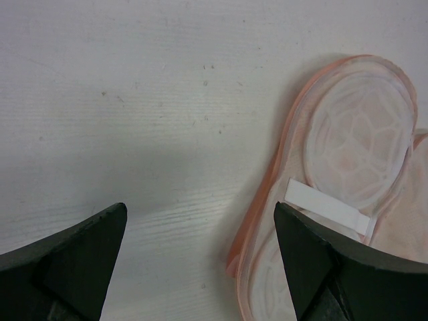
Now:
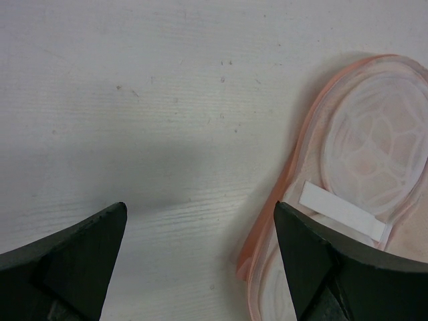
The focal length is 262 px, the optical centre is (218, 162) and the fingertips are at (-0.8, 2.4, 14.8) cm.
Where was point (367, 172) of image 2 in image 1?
[350, 168]
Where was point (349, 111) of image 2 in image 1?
[329, 110]
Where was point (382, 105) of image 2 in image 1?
[360, 103]
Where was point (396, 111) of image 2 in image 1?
[374, 108]
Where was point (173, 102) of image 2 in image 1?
[158, 106]
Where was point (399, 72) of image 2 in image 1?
[374, 71]
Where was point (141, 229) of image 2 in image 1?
[131, 230]
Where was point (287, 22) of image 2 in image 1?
[266, 26]
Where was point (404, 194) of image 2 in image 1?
[386, 188]
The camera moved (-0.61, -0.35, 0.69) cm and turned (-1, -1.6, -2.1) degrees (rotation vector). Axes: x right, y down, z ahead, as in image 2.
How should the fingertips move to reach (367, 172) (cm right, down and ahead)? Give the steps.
In image 1: (350, 168)
Lens distortion: small
Corrected for the turn = (350, 168) rotated by (1, 1.6, 2.1) degrees = (359, 169)
Parallax in x = 359 - 367 = -8 px, too small to triangulate
Depth by eye ≈ 28.0 cm
Right of the camera ≈ 16.1 cm
Down from the camera ≈ 1.1 cm
Offset = (right, down, depth) - fingertips = (16.1, 1.1, 28.0) - (-0.8, 2.4, 14.8) = (16.9, -1.3, 13.2) cm
Would closing now pinch that exact spot? no
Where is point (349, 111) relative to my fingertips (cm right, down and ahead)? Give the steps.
In image 1: (329, 110)
Lens distortion: small
Corrected for the turn = (329, 110) rotated by (1, 1.6, 2.1) degrees = (340, 109)
Parallax in x = 340 - 349 = -9 px, too small to triangulate
Depth by eye ≈ 25.2 cm
Right of the camera ≈ 12.8 cm
Down from the camera ≈ -4.9 cm
Offset = (right, down, depth) - fingertips = (12.8, -4.9, 25.2) - (-0.8, 2.4, 14.8) = (13.6, -7.3, 10.4) cm
Would closing now pinch that exact spot? no
